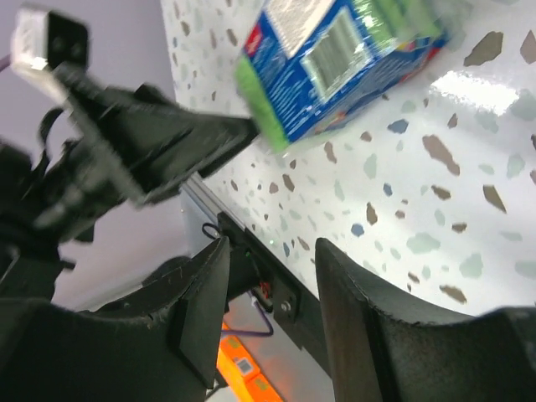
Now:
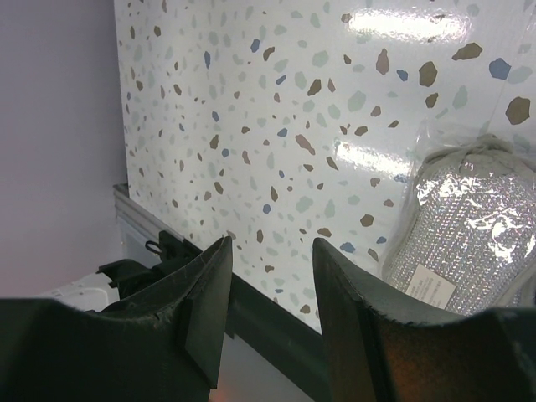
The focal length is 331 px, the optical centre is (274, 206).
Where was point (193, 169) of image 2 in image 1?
[255, 151]
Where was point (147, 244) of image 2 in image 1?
[204, 225]
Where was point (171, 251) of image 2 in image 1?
[231, 238]
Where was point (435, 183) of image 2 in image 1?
out of view
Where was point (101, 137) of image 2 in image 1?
hidden
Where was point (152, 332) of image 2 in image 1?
on the gripper
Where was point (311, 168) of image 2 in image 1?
[445, 195]
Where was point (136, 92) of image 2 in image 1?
[183, 38]
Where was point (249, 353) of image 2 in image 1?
[320, 372]
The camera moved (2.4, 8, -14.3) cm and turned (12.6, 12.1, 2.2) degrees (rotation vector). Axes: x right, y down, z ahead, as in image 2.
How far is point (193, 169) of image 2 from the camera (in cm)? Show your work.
Same point in image 1: (255, 151)
Lens distortion: small
Without the rotation = (255, 151) rotated by (-12.6, -12.1, -2.2) degrees = (183, 226)
Disparity in y = 226 - 169 = 57 px
Pixels from centre = 226 - 206 = 20 px
Depth = (focal length · move down - pixels from centre · move ahead) / disparity = (331 · 8 - 20 · (-14.3)) / 57 = (2648 - (-286)) / 57 = 2934 / 57 = 51.5 cm
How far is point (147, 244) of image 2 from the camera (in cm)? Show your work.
Same point in image 1: (204, 225)
Lens distortion: small
Without the rotation = (204, 225) rotated by (-12.6, -12.1, -2.2) degrees = (124, 309)
Disparity in y = 309 - 244 = 65 px
Pixels from centre = 309 - 206 = 103 px
Depth = (focal length · move down - pixels from centre · move ahead) / disparity = (331 · 8 - 103 · (-14.3)) / 65 = (2648 - (-1472.9)) / 65 = 4120.9 / 65 = 63.4 cm
